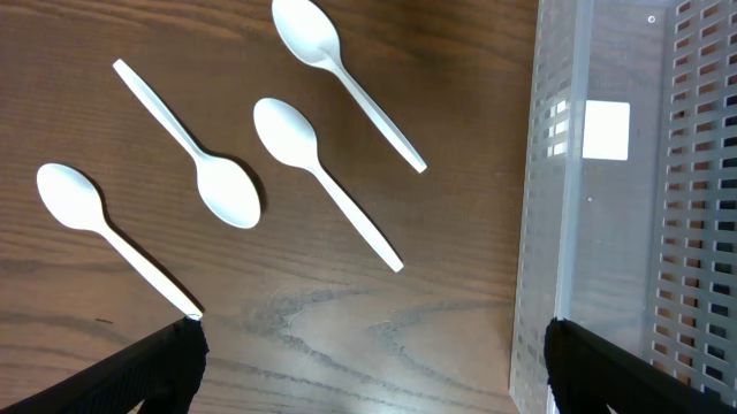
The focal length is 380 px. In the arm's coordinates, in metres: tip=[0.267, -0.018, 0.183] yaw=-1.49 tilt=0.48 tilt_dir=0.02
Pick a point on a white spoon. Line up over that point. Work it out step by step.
White spoon: pixel (228, 194)
Spot straight below the gripper: (362, 256)
Error right in the image ≈ -0.103 m
Error up in the image ≈ 0.046 m
Image right, in the arm's axes = (cos(yaw), sin(yaw)) = (cos(-1.49), sin(-1.49)) = (0.081, -0.997)
Image up, in the arm's axes = (-sin(yaw), cos(yaw)) = (0.997, 0.081)
Move = error right * image right + error up * image up = -0.103 * (0.081, -0.997) + 0.046 * (0.997, 0.081) = (0.038, 0.106) m
Goal = tip + move = (0.267, -0.018) + (0.038, 0.106) = (0.305, 0.088) m
Distance to move = sqrt(0.038^2 + 0.106^2) = 0.113 m
Lined up before moving (within 0.02 m)? 0.113 >= 0.02, so no
